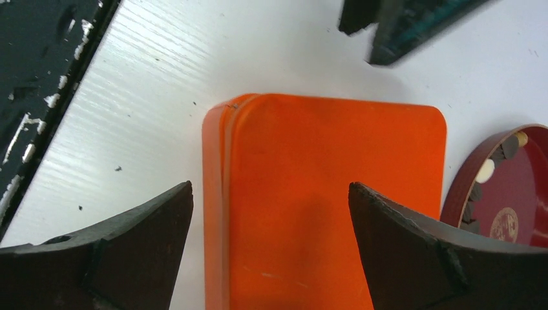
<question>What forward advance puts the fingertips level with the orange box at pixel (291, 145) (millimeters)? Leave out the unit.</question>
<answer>25</answer>
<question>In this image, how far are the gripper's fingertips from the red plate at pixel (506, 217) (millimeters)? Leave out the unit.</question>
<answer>413</answer>
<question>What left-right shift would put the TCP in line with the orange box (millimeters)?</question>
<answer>right: 13</answer>
